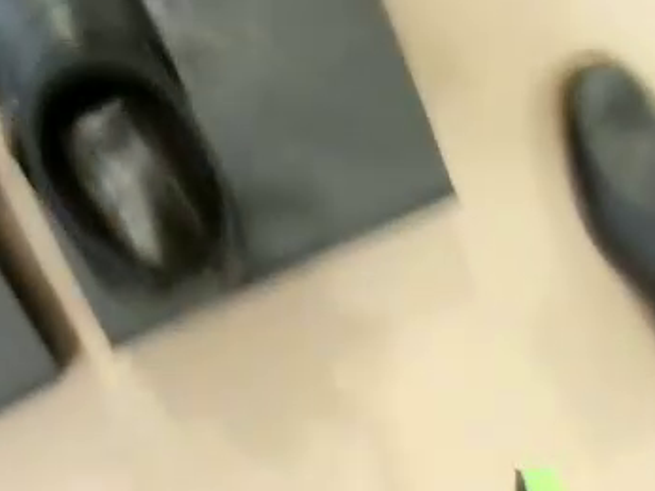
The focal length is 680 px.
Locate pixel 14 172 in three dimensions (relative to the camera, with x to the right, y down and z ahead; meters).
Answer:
(-0.206, -0.051, 0.421)

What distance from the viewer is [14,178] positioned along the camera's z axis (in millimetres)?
421

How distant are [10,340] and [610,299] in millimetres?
388

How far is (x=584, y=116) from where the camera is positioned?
43.5 cm

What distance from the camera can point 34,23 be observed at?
0.825 feet

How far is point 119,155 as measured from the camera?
266 mm

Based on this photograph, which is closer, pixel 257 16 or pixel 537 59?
pixel 257 16

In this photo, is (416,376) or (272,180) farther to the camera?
(416,376)

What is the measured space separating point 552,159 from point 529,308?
10.4cm

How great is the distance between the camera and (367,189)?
374 millimetres

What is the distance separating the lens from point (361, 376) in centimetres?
43.4

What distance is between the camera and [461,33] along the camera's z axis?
18.00 inches

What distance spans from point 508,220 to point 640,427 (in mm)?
181

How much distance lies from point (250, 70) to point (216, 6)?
0.128 ft

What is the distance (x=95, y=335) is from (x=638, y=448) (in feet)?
1.270

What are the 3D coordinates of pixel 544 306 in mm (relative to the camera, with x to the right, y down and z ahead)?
(147, 40, 449)

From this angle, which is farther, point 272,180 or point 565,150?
point 565,150

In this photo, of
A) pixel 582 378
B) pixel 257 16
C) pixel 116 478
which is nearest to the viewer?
pixel 257 16

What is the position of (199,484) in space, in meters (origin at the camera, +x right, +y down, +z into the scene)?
(-0.083, 0.153, 0.418)

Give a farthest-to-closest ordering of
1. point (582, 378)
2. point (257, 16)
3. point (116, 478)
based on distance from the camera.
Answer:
point (582, 378)
point (116, 478)
point (257, 16)

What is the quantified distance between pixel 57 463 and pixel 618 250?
1.306ft

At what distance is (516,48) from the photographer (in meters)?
0.460

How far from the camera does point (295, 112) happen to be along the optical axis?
1.181 ft
